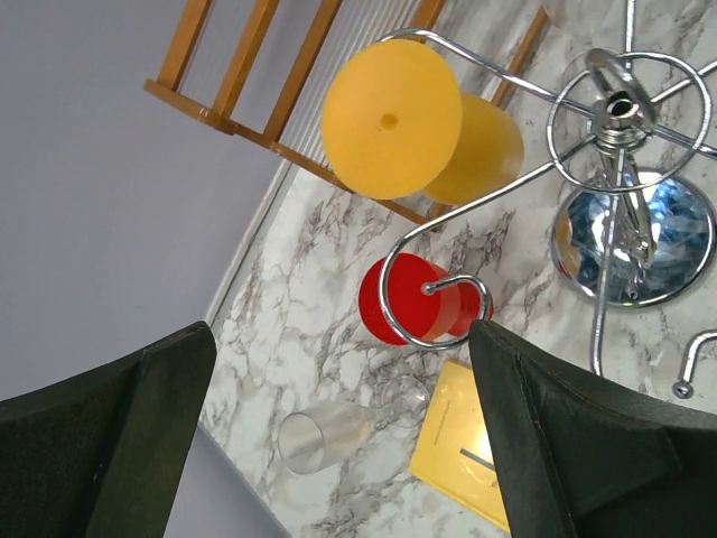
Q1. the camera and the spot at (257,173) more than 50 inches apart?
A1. no

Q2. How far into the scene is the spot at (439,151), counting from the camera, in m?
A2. around 0.20 meters

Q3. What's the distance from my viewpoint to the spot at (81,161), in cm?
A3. around 49 centimeters

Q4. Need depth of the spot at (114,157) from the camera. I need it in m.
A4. around 0.52 meters

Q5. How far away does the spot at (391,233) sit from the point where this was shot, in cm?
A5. around 59 centimeters

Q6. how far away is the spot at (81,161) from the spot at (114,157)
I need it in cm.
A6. around 4 centimeters

